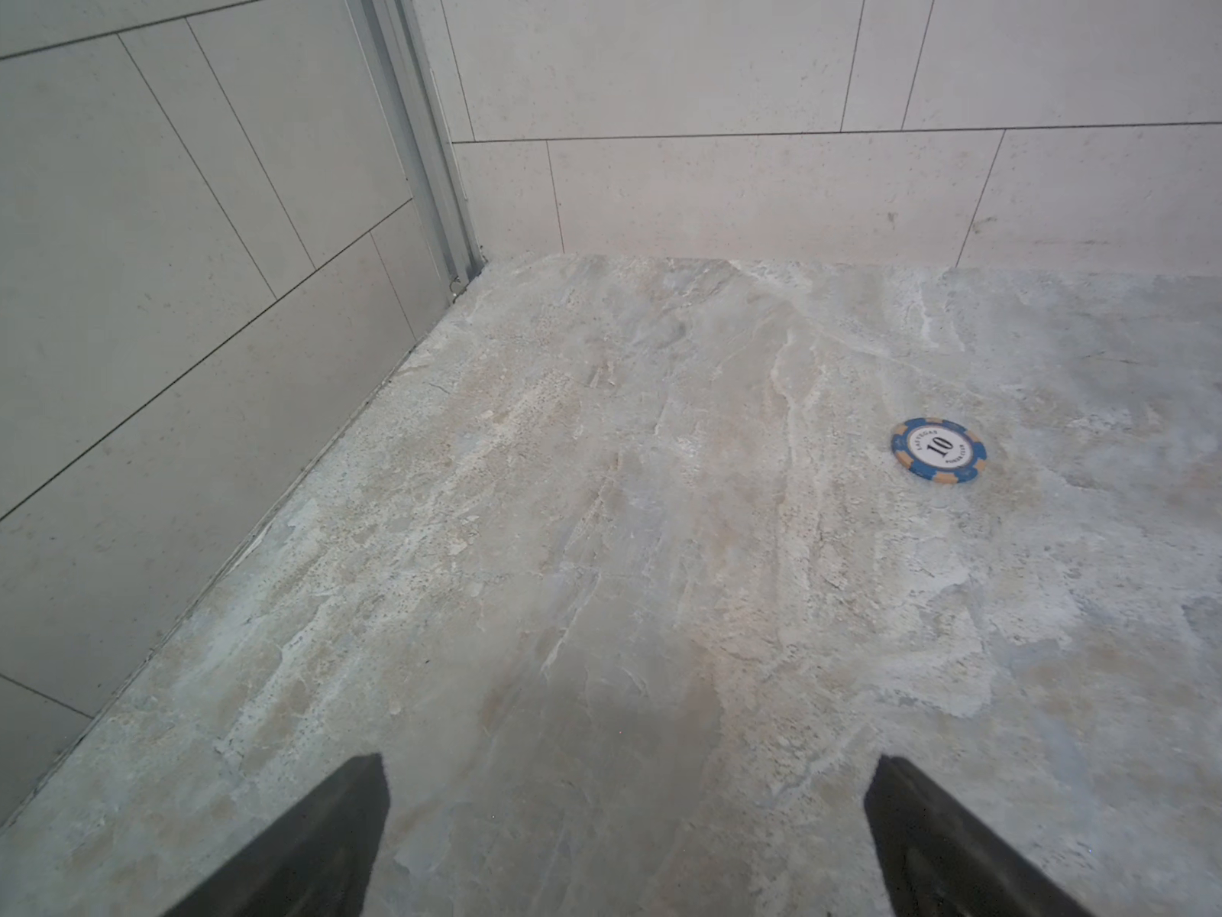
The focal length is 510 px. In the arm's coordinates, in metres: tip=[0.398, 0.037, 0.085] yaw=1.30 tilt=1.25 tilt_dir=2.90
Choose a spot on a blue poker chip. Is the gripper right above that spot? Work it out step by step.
Blue poker chip: at (937, 447)
Spot straight below the gripper: (645, 881)
Error right in the image ≈ 0.149 m
Error up in the image ≈ 0.155 m
Image right, in the arm's axes = (cos(yaw), sin(yaw)) = (cos(1.30), sin(1.30)) = (0.267, 0.964)
Image up, in the arm's axes = (-sin(yaw), cos(yaw)) = (-0.964, 0.267)
Move = error right × image right + error up × image up = 0.149 × (0.267, 0.964) + 0.155 × (-0.964, 0.267) = (-0.110, 0.185) m
Target = tip + move = (0.398, 0.037) + (-0.110, 0.185) = (0.288, 0.222) m
Length of the move = √((-0.110)² + 0.185²) = 0.215 m
Lined up (within 0.02 m)? 0.215 ≥ 0.02, so no
